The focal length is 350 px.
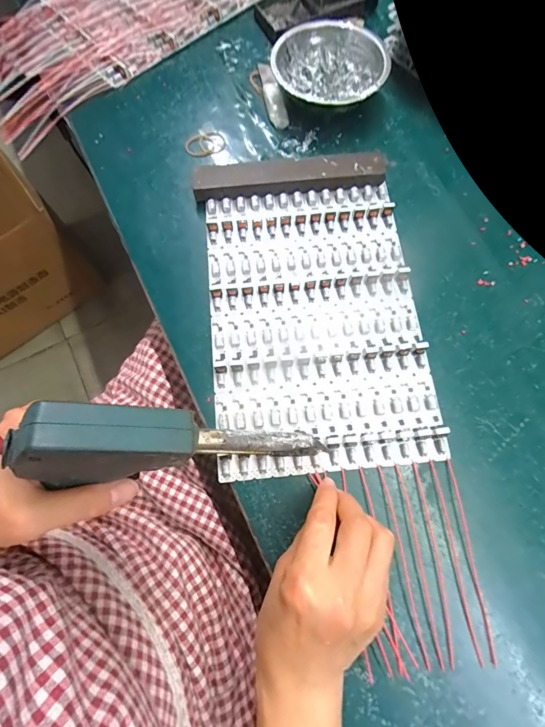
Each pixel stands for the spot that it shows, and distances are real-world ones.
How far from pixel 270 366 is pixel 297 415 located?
49 mm

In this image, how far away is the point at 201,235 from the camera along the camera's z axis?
1.161 feet

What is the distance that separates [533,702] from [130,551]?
0.32m

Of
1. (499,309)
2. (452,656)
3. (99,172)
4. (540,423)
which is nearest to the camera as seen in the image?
(452,656)

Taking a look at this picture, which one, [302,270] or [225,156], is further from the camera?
[225,156]

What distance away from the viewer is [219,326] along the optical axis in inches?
13.00

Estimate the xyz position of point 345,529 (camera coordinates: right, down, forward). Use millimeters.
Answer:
(48, 109, 232)

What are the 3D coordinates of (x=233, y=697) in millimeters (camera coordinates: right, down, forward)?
(-33, 290, 306)

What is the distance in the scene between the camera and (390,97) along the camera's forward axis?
0.41m

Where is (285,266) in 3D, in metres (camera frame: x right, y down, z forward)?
(0.013, -0.094, 0.344)

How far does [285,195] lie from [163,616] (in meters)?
0.41

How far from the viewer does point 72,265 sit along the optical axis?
118.5 centimetres

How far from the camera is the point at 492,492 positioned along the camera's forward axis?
0.942 feet

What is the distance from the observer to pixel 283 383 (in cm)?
31.3

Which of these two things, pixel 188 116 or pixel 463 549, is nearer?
pixel 463 549

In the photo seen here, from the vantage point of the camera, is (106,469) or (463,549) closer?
(106,469)

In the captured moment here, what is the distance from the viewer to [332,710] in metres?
0.22

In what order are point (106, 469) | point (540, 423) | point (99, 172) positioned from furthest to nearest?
point (99, 172) > point (540, 423) > point (106, 469)

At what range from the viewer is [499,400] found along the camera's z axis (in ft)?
1.01

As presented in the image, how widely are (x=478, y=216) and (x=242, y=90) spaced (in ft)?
1.00

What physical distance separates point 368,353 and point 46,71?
1.617ft

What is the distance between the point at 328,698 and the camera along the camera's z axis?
21.9 cm

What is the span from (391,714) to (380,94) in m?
0.57
